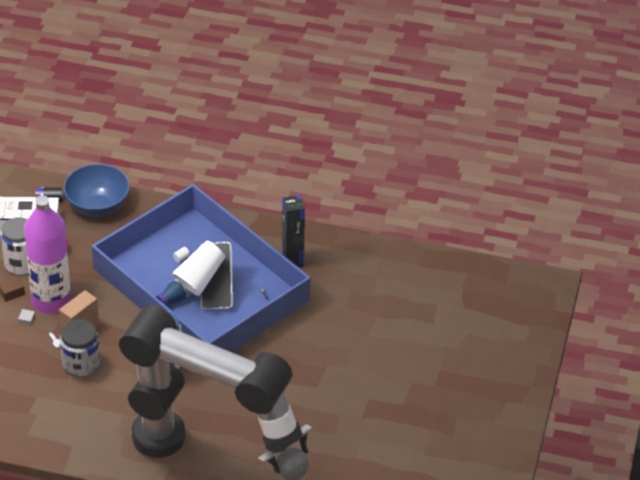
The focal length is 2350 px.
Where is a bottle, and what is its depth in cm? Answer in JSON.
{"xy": [47, 258], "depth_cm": 509.5}
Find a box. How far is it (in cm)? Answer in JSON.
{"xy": [293, 229], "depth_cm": 524.0}
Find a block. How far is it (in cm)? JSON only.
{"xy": [12, 290], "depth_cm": 523.0}
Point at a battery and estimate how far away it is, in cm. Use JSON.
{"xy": [50, 193], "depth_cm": 544.6}
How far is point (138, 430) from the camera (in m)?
4.943
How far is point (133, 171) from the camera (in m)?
6.773
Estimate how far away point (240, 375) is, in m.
4.705
